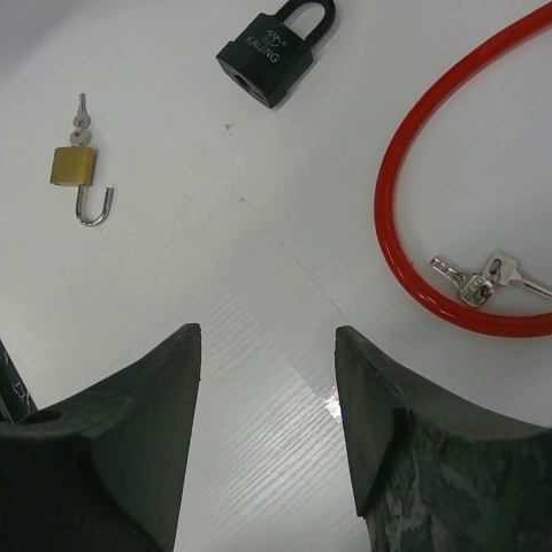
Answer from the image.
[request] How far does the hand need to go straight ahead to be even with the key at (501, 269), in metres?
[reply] Around 0.098 metres to go.
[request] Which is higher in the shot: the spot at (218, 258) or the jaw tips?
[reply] The spot at (218, 258) is higher in the shot.
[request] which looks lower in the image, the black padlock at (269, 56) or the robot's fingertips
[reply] The robot's fingertips are lower in the image.
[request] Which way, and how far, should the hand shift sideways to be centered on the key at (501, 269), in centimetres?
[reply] Approximately 14.0 centimetres right.
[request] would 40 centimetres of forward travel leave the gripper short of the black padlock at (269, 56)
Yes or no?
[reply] No.
